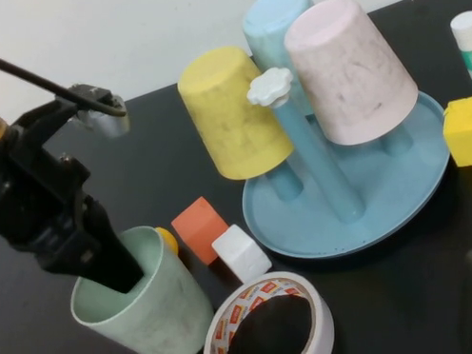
End to end, the pink cup at [363, 92] spans about 9.3 centimeters.
The true width of the pink cup at [363, 92] is 6.0 centimeters.
In this image, the depth of the yellow cup at [246, 142] is roughly 38.3 centimeters.
